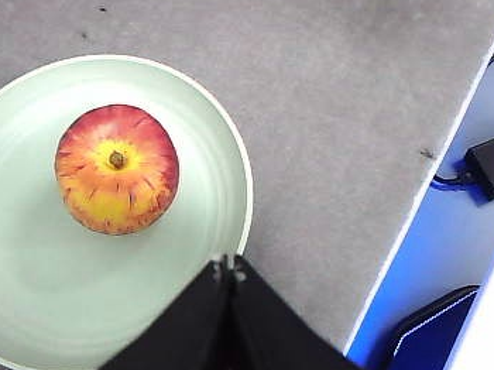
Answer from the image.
Would you mind estimating how wide the apple at (115, 160) is? 6.4 cm.
